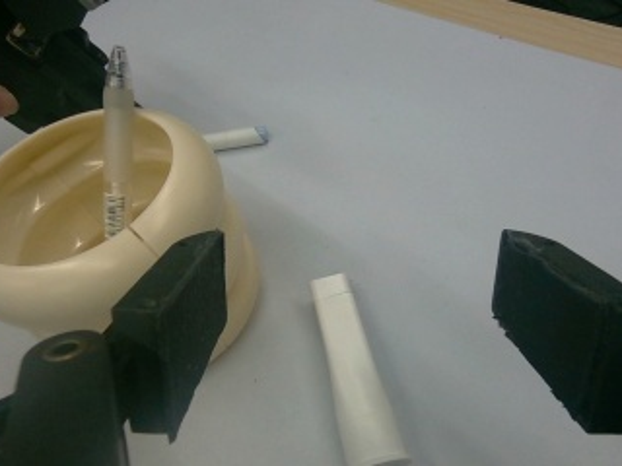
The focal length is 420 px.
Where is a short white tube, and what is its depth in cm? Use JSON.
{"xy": [352, 387], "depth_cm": 17.7}
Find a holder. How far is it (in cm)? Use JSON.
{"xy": [193, 183], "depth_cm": 15.6}
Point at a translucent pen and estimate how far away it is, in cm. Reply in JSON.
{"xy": [115, 146], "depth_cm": 17.2}
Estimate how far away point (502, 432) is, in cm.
17.8
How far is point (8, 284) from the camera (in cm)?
13.4
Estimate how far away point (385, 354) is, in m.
0.204
